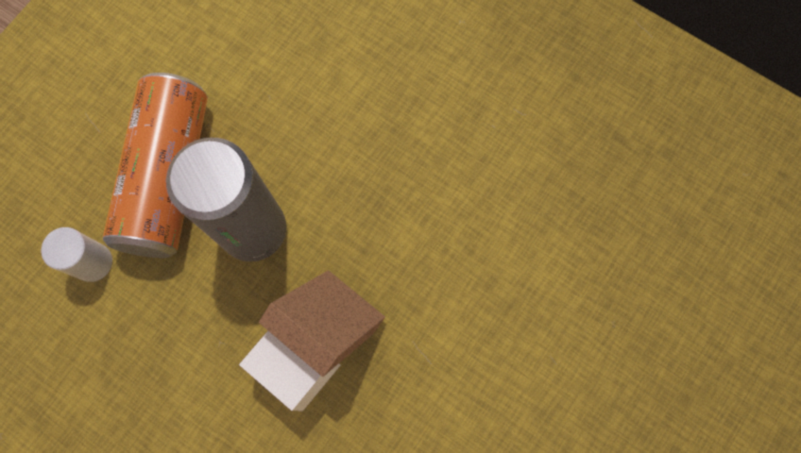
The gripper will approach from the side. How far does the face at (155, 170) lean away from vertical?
69°
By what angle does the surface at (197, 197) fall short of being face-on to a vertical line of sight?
0°
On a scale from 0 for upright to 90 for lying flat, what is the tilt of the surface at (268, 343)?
90°
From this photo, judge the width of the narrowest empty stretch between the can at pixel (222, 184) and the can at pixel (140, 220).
2.2 centimeters
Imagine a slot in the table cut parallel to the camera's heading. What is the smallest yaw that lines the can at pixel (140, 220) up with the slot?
11°
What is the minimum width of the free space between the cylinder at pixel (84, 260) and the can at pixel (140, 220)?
0.7 centimeters
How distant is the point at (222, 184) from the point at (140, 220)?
11.4 centimeters
